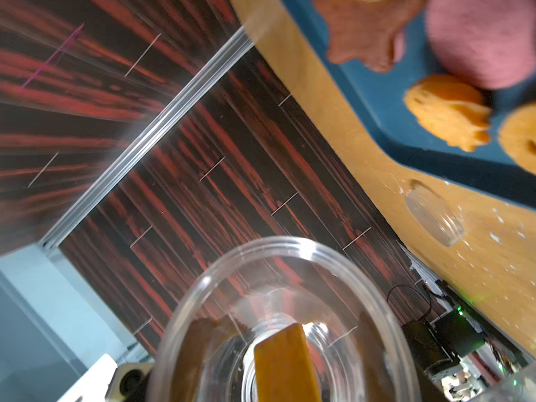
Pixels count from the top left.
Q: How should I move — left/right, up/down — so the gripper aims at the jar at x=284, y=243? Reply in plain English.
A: Move 0.1 cm to the right and 4.1 cm up.
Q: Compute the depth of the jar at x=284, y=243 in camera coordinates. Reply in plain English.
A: Maybe 7.6 cm.
